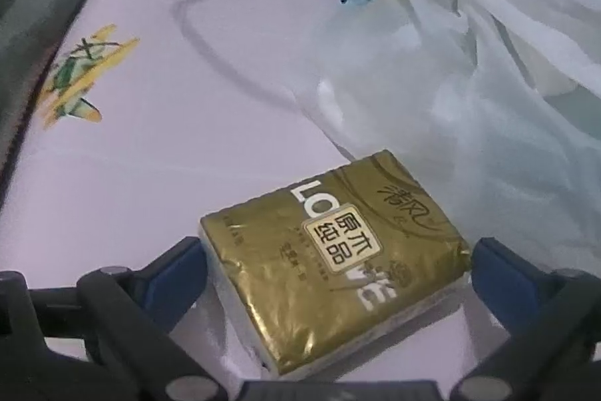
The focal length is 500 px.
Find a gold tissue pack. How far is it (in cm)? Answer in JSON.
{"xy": [335, 261], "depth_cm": 13.8}
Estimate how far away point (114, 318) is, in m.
0.08
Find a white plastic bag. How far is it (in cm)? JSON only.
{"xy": [535, 74], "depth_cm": 16.1}
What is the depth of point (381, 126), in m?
0.20
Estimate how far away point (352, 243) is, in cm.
14.3
